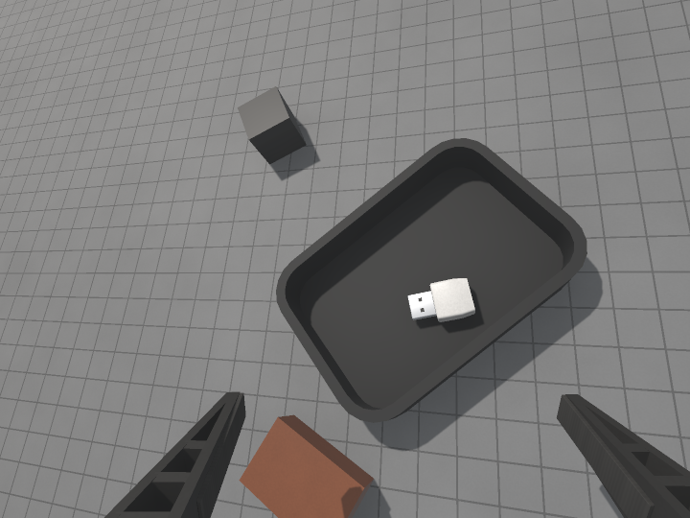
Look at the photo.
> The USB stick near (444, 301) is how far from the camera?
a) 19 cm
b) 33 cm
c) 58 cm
a
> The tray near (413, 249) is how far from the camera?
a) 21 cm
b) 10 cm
a
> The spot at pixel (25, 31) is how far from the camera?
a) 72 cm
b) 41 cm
b
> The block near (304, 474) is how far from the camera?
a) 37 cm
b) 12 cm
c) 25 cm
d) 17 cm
d
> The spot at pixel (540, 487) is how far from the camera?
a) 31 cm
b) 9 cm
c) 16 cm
c
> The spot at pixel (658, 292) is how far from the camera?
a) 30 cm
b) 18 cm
b
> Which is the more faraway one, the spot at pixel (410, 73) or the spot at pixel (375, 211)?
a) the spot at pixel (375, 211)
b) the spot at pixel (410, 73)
b
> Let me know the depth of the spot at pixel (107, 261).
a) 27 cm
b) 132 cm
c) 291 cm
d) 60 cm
a
